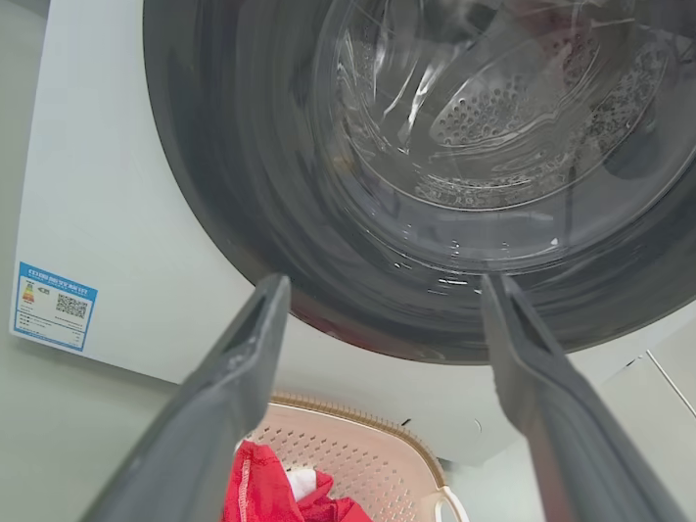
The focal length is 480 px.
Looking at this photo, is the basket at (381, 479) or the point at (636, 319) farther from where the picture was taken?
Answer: basket at (381, 479)
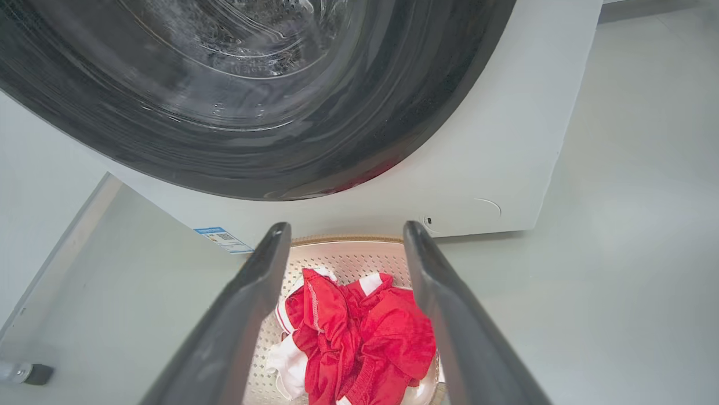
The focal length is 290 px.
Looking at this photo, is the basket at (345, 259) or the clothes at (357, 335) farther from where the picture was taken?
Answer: basket
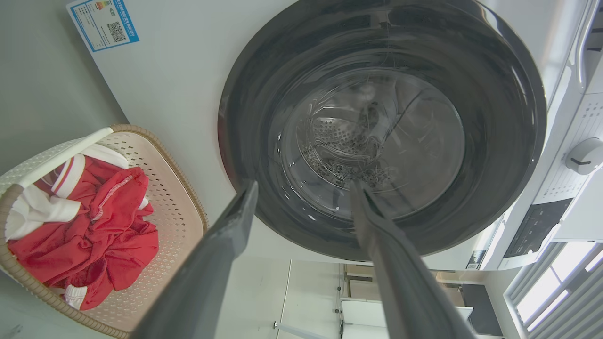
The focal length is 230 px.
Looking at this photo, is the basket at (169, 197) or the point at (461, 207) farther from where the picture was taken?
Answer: basket at (169, 197)
